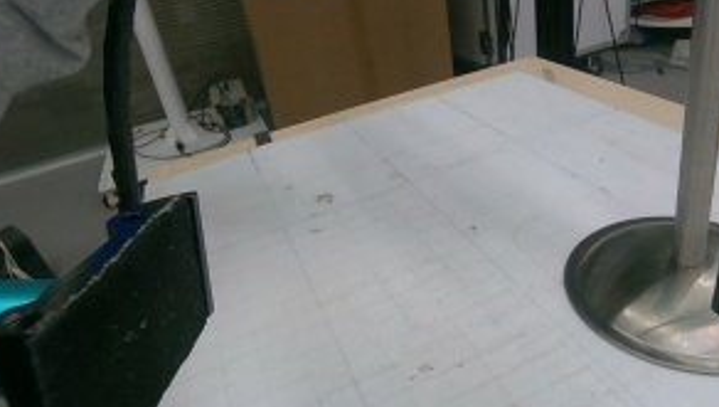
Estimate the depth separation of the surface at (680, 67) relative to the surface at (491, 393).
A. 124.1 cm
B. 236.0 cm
B. 236.0 cm
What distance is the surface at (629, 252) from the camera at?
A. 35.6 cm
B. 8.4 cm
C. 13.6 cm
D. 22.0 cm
A. 35.6 cm
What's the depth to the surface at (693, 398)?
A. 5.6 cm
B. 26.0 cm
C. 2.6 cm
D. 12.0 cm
B. 26.0 cm
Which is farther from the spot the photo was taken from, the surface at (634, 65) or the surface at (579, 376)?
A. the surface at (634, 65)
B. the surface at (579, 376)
A. the surface at (634, 65)
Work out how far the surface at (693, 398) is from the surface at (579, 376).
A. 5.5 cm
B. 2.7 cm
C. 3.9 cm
A. 5.5 cm
